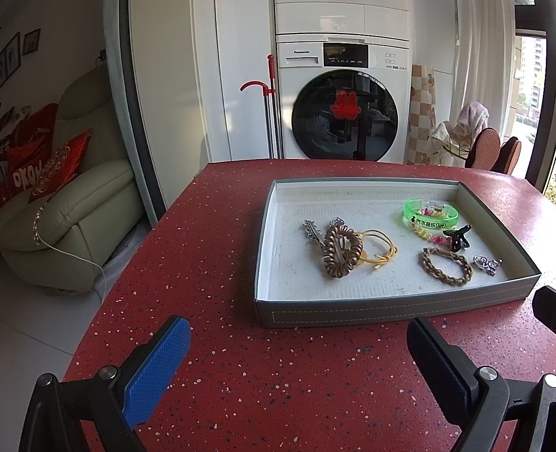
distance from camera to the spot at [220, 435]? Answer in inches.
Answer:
5.2 in
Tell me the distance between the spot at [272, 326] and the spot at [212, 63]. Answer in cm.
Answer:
108.9 cm
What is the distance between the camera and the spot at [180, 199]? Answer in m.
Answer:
0.421 m
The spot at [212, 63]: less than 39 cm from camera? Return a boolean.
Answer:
false
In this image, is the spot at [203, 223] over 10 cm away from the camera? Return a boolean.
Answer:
true
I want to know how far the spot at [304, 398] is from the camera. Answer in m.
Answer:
0.153 m
